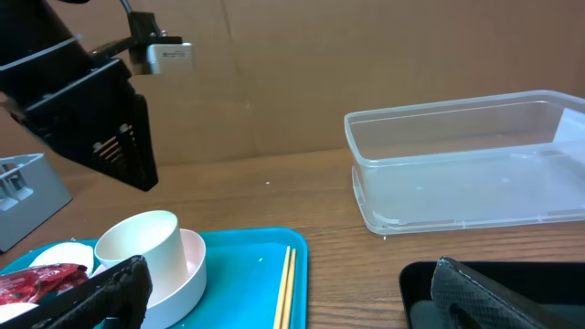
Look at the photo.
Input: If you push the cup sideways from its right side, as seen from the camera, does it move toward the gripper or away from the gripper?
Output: Away from the gripper
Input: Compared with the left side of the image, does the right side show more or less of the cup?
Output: Less
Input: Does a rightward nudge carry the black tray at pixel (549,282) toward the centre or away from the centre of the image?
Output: Away from the centre
